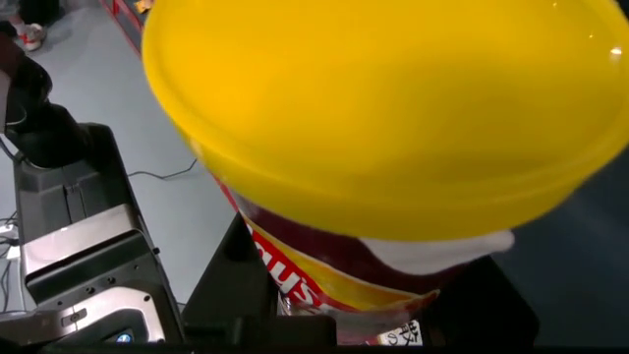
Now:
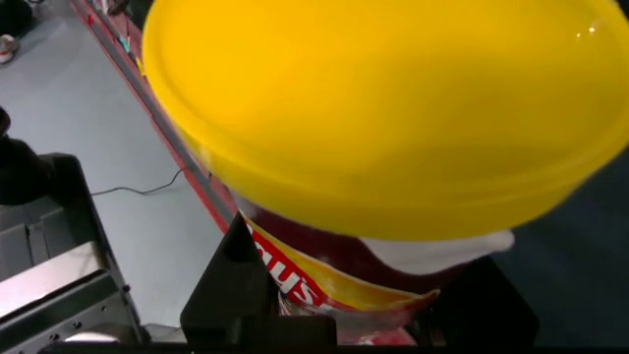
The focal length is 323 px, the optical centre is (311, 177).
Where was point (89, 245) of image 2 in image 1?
[123, 207]
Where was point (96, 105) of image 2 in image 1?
[119, 92]
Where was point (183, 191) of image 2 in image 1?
[200, 176]
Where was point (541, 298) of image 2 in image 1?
[581, 251]
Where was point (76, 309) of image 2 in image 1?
[110, 266]
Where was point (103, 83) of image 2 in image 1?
[126, 71]
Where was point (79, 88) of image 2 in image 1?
[102, 76]
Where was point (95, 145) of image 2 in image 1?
[117, 130]
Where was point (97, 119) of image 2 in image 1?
[119, 105]
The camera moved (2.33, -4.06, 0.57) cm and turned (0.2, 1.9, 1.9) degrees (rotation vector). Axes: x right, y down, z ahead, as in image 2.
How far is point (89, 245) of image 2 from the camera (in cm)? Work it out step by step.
Match in image 1: (123, 207)
Lens distortion: small
Without the rotation = (123, 207) rotated by (-0.2, -1.9, -1.9) degrees = (109, 215)
Shift in y = 215 - 245 = -30 px
Pixels from centre = 215 - 177 = 38 px
Depth = (focal length * move down - pixels from centre * move ahead) / shift = (323 * (-4.06) - 38 * 0.57) / (-30) = (-1311.38 - 21.66) / (-30) = -1333.04 / (-30) = 44.4 cm
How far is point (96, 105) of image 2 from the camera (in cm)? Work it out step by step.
Match in image 1: (119, 92)
Lens distortion: small
Without the rotation = (119, 92) rotated by (-0.2, -1.9, -1.9) degrees = (102, 98)
Shift in y = 98 - 105 = -7 px, too small to triangulate
Depth by eye ~ 173.2 cm
